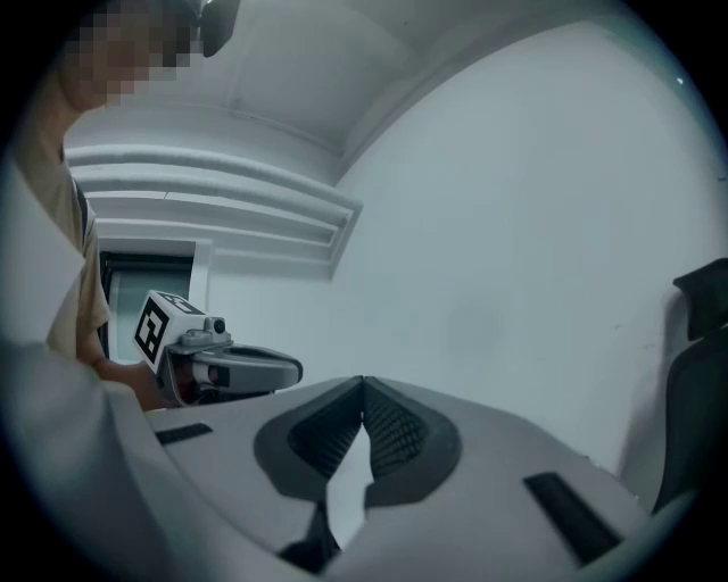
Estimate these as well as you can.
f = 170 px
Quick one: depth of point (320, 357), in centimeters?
about 130.5cm
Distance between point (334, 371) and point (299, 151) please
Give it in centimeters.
about 215.4cm
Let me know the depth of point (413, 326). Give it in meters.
about 0.801m
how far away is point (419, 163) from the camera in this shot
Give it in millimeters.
about 793mm
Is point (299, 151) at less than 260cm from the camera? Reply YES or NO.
YES
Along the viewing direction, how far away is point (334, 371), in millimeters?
about 1350mm
